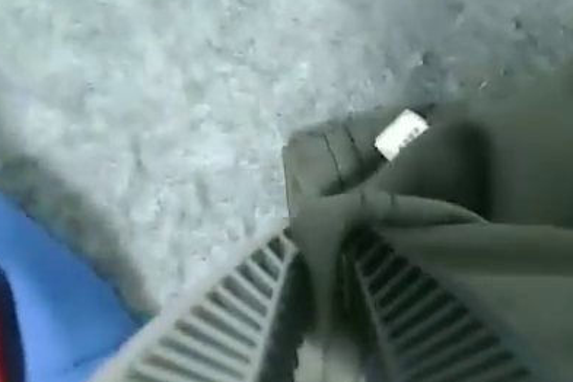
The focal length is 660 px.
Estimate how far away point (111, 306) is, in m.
0.194
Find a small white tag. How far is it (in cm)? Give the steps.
Pixel: (400, 134)
Opposite edges: (379, 152), (420, 115)
Size in the image = √((420 - 379)² + (152 - 115)²) = 55 px
Actual size ≈ 1.7 cm
Distance = focal length × actual size / size in the image = 660 × 1.7 / 55 = 20.4 cm
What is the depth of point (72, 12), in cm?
19.6
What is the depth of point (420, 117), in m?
0.197
